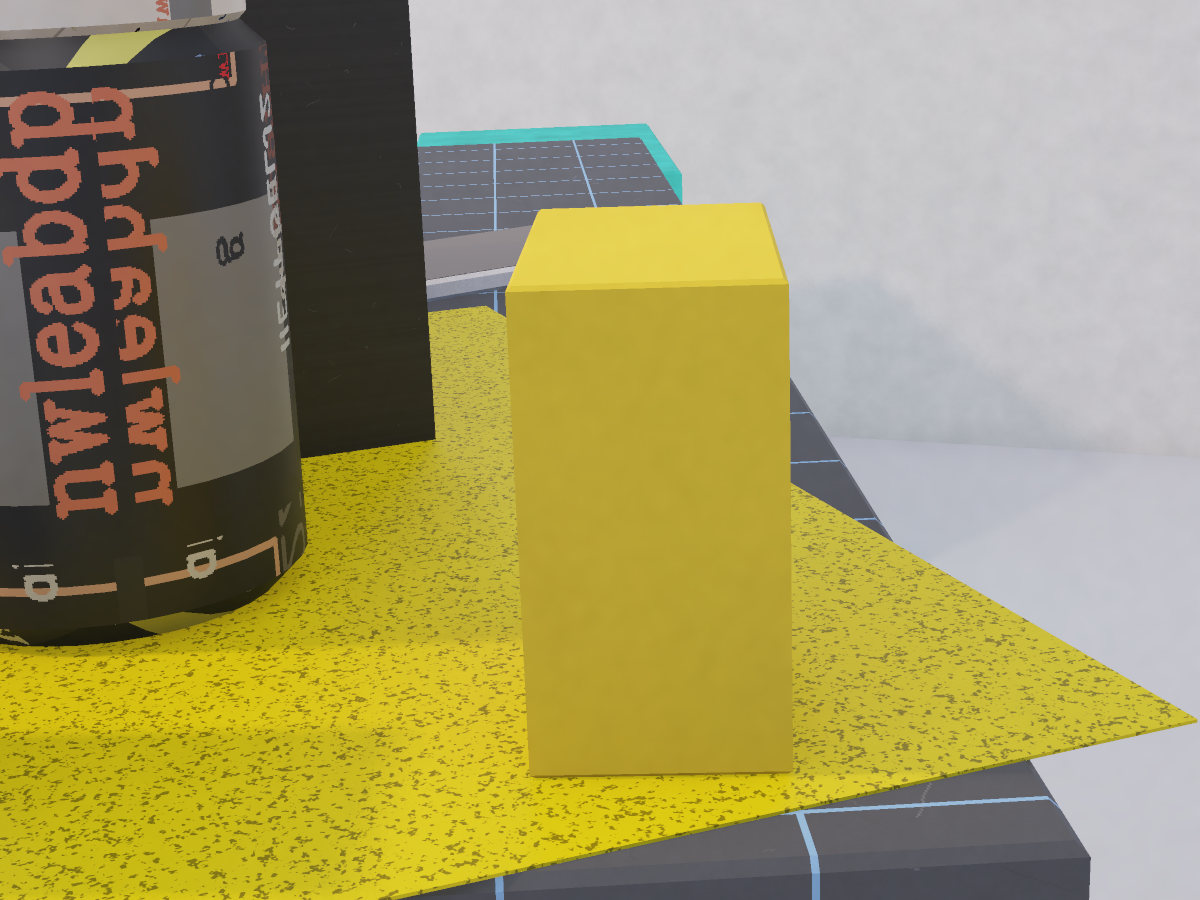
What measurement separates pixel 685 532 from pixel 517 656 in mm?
77

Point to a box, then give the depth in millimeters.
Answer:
(653, 490), 303 millimeters

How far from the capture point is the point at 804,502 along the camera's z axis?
0.457 meters

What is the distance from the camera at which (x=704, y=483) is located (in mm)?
302

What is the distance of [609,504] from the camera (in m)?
0.304

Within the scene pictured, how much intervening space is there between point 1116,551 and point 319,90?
277.5 cm

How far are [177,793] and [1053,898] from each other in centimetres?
14.3

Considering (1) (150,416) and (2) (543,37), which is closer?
(1) (150,416)

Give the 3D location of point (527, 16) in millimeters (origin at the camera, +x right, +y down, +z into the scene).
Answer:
(-144, -861, 3769)

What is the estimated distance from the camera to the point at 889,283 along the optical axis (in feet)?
12.069

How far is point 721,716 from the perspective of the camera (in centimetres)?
31.4

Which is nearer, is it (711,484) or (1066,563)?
(711,484)

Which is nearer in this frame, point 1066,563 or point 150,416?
point 150,416

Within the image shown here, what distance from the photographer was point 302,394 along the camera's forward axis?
50.5 cm

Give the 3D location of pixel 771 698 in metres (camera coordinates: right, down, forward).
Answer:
(0.028, 0.041, 0.312)

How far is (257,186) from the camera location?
1.261ft

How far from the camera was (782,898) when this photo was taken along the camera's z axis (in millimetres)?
291

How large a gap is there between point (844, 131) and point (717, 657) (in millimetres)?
3406
